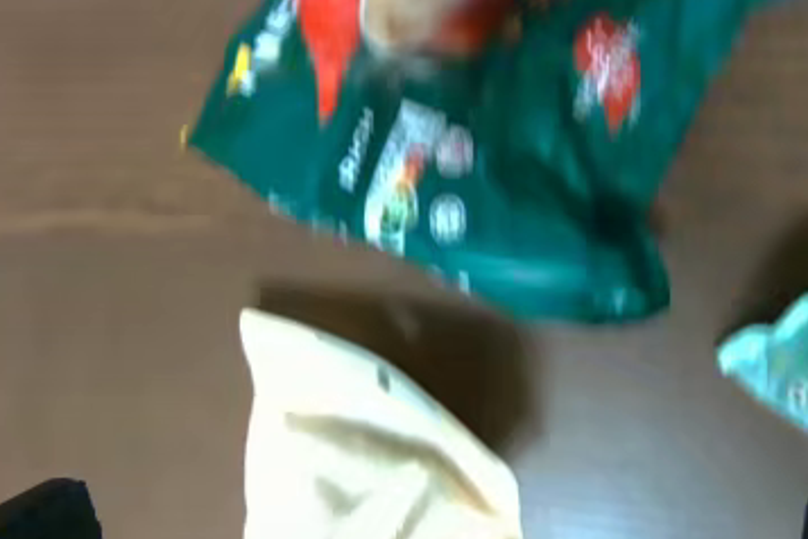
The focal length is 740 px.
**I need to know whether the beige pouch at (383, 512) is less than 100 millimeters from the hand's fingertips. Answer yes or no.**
No.

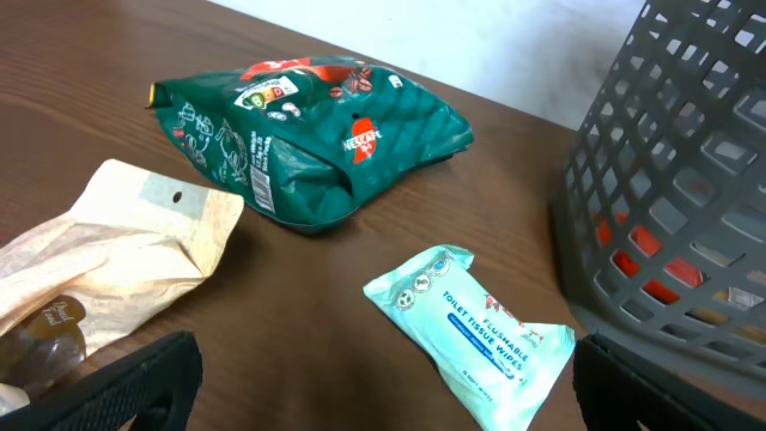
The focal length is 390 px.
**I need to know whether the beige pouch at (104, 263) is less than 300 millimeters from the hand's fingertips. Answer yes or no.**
Yes.

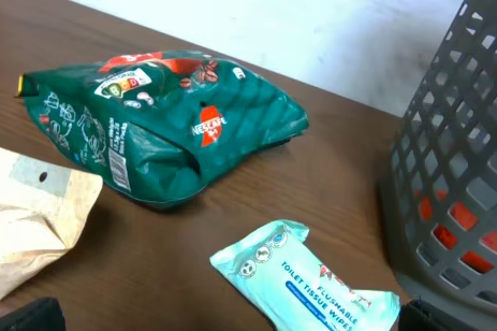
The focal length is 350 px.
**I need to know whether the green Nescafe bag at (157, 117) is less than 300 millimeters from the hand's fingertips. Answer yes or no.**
Yes.

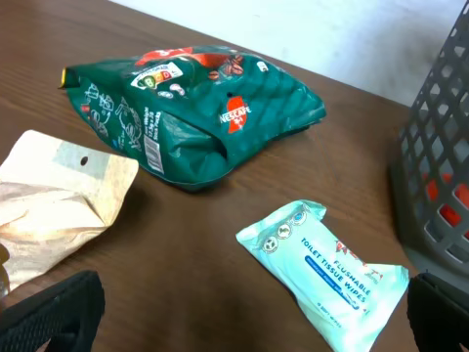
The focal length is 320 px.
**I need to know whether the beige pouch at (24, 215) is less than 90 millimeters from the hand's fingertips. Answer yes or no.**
No.

